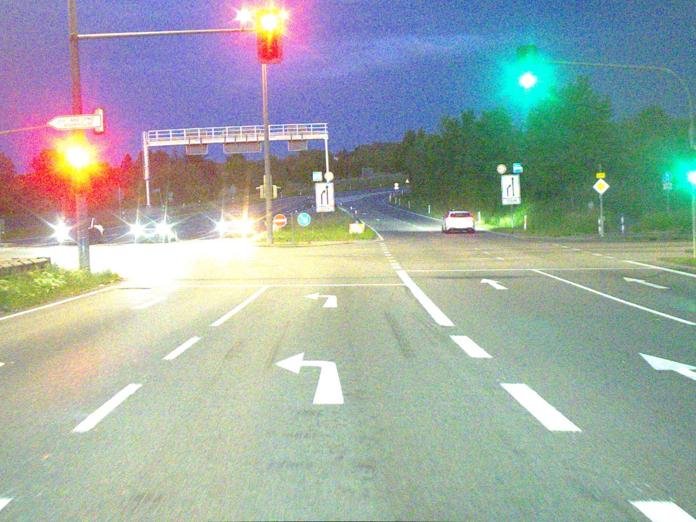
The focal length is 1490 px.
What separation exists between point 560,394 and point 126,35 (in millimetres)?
26476

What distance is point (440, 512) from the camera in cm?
798

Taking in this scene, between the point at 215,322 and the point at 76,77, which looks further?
the point at 76,77

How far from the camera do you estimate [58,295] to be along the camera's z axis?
29836 mm

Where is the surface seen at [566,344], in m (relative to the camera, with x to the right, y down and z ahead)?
(2.76, 1.05, 18.93)

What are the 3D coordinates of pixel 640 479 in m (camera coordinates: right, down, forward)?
(1.79, 1.33, 9.14)

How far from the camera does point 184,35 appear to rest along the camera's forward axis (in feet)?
125

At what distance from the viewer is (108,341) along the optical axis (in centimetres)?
1954

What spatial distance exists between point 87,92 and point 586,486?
30737mm

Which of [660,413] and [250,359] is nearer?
[660,413]

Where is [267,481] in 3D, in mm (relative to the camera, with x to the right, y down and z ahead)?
(-478, 1306, 8879)

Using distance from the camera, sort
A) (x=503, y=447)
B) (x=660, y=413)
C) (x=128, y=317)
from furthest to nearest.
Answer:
(x=128, y=317)
(x=660, y=413)
(x=503, y=447)

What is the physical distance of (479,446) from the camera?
10383 mm

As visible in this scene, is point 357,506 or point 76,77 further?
point 76,77

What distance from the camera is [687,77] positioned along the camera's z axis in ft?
148

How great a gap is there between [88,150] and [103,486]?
2995 centimetres

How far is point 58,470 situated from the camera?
9231 millimetres

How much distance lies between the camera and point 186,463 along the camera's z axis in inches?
375

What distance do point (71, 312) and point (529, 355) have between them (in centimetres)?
1094

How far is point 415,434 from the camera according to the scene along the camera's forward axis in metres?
10.9

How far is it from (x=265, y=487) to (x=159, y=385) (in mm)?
5650

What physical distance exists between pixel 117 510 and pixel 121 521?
0.36 meters

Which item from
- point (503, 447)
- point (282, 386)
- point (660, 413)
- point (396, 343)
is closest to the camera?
point (503, 447)
